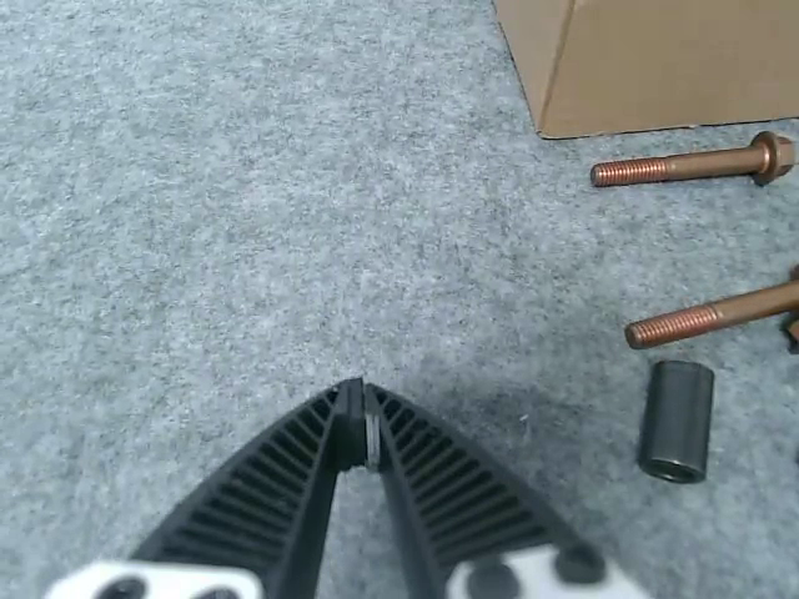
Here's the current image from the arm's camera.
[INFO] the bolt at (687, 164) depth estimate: 22.3 cm.
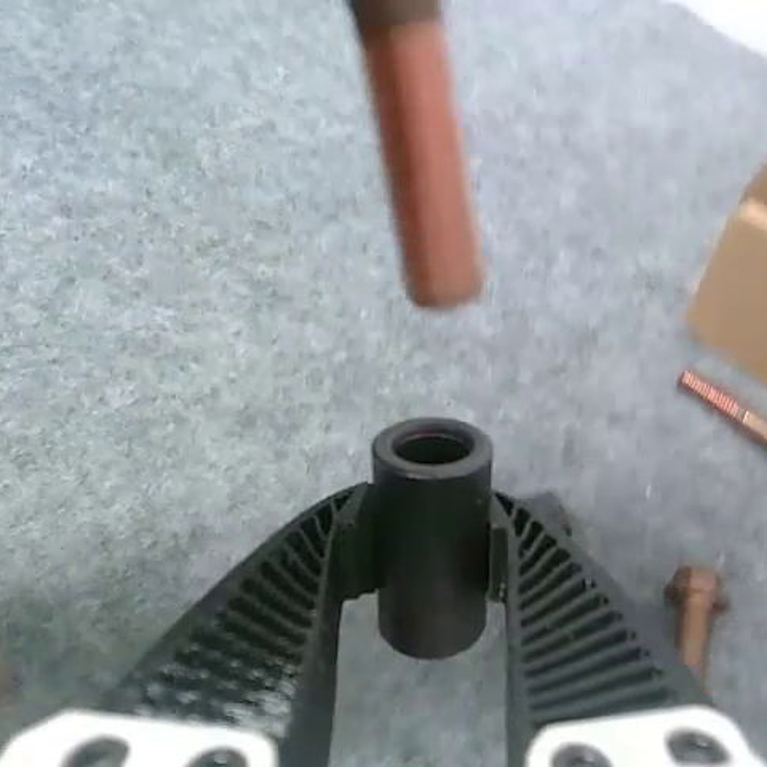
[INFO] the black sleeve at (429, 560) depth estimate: 11.7 cm.
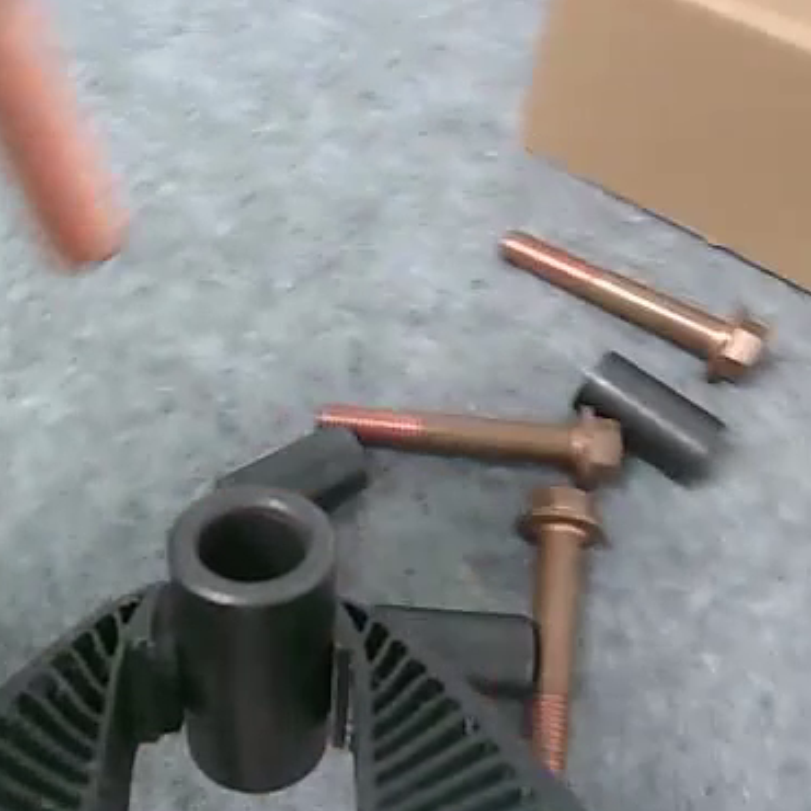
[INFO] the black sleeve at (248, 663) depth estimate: 11.4 cm.
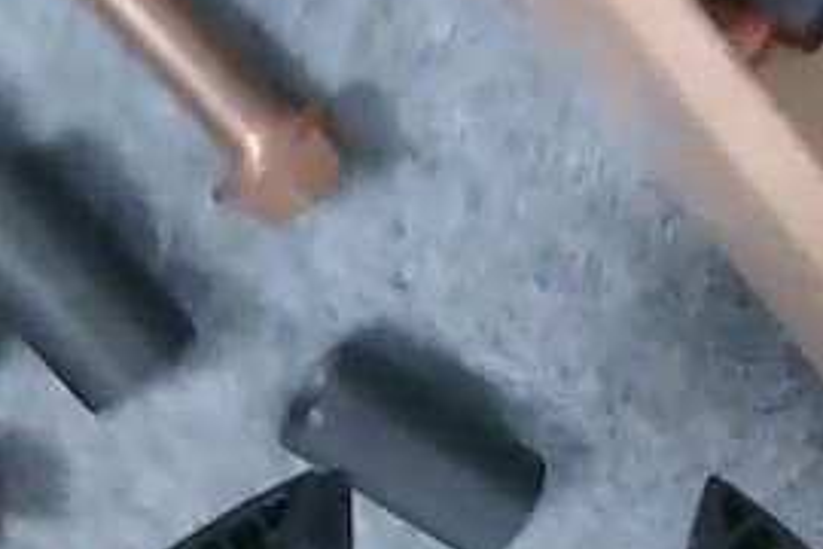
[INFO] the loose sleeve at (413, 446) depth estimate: 18.7 cm.
